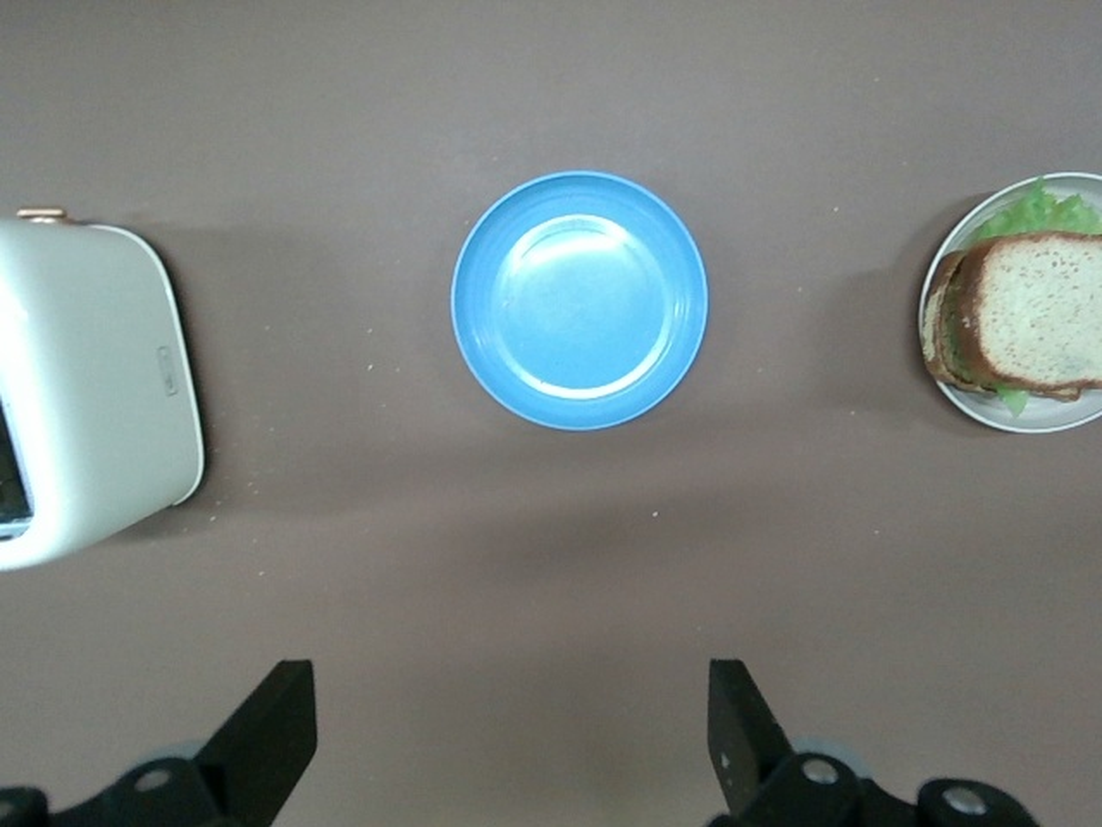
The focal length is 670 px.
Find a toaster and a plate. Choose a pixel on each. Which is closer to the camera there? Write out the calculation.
Toaster: at (100, 431), depth ≈ 43.8 cm
Plate: at (579, 288), depth ≈ 53.0 cm
Compare the depths: 43.8 < 53.0
Closer: toaster
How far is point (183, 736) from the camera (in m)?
0.628
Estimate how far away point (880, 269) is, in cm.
53.0
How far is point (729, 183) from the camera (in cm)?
52.0
